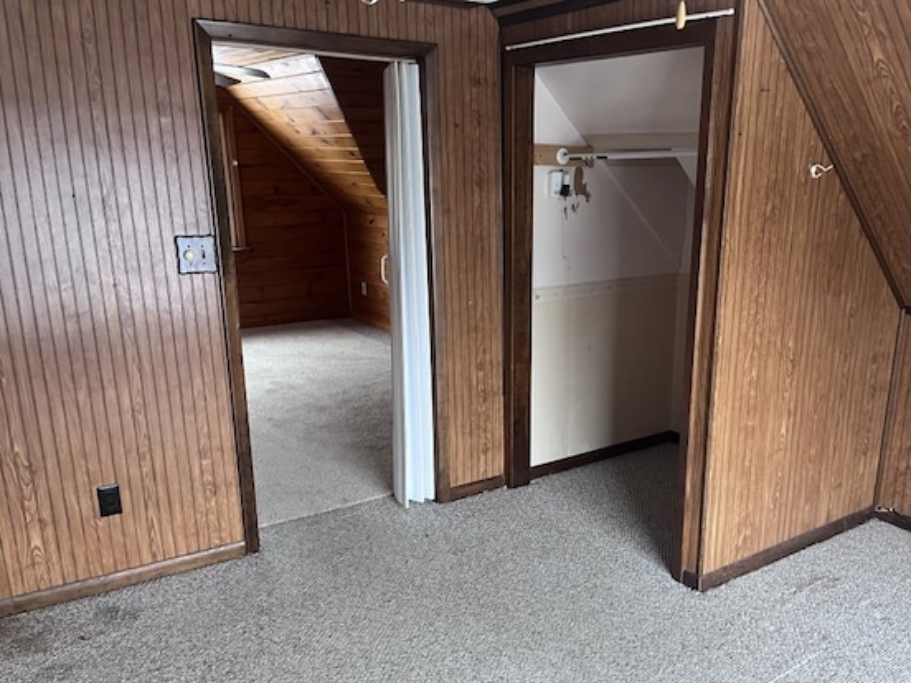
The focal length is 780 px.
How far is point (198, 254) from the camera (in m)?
2.508
